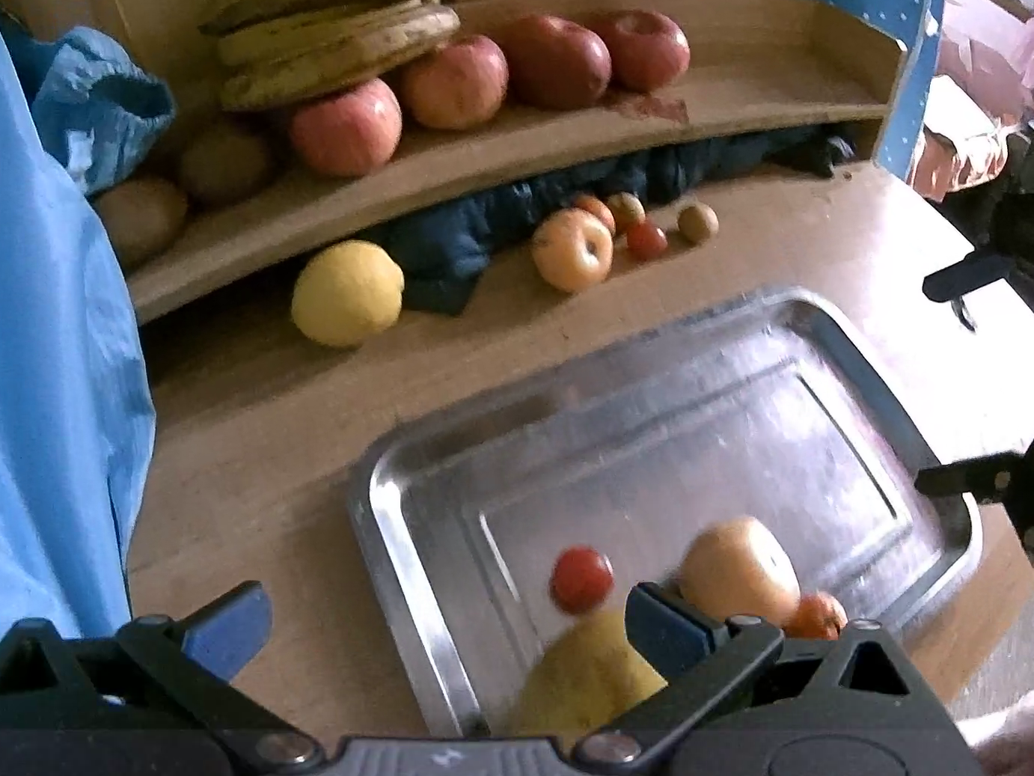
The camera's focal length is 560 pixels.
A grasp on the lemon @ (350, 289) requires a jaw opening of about 58 millimetres.
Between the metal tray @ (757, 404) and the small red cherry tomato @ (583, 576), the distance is 143 millimetres.
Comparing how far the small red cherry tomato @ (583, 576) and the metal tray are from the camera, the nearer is the small red cherry tomato.
